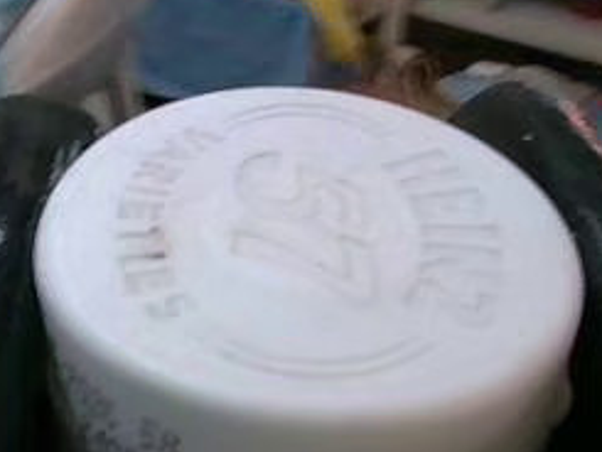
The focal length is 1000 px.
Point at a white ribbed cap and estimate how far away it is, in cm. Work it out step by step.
Position in the image: (310, 300)
Edge pixels: (52, 357), (568, 357)
Size in the image = 568 - 52 = 516 px
Real size ≈ 3.2 cm
Depth = focal length × real size / size in the image = 1000 × 3.2 / 516 = 6.2 cm
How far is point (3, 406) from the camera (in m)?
0.06
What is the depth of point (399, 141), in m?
0.08
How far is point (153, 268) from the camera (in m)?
0.06
